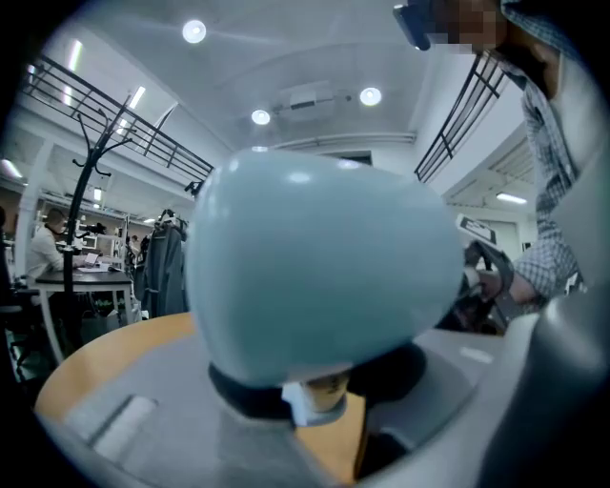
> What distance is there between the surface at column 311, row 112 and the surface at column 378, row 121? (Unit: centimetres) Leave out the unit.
192.3
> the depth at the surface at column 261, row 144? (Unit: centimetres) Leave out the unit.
417.6
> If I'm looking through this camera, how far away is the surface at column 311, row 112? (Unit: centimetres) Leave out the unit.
314.0
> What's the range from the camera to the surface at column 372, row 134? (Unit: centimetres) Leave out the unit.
333.2
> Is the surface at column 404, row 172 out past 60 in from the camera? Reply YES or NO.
YES
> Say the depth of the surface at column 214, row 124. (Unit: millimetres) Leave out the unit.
2944
